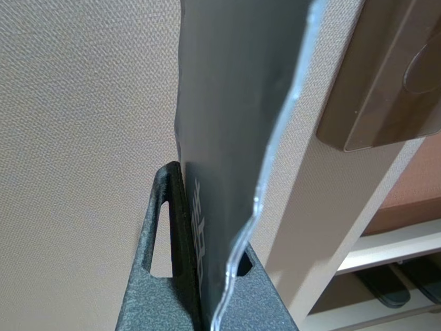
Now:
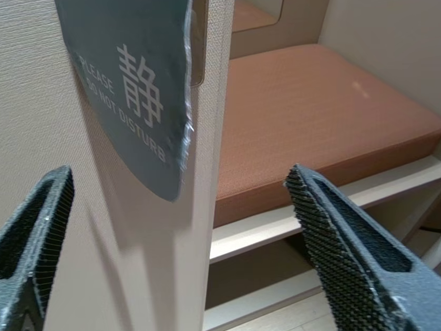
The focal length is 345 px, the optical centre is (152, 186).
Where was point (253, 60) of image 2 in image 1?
hidden
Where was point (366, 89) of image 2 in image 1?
out of view
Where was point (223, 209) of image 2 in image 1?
hidden
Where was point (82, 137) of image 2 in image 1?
[286, 168]
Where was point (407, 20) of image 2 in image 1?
out of view
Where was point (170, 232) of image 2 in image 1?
[307, 261]
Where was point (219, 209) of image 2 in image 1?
hidden
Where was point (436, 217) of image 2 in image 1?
out of view
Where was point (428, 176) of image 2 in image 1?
out of view
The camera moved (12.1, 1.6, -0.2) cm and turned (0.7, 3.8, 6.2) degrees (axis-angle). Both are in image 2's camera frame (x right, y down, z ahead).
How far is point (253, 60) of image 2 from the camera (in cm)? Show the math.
In image 1: hidden, so can't triangulate
Depth ~ 92.4 cm
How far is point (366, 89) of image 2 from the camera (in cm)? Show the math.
In image 1: out of view, so can't triangulate
Depth ~ 80.5 cm
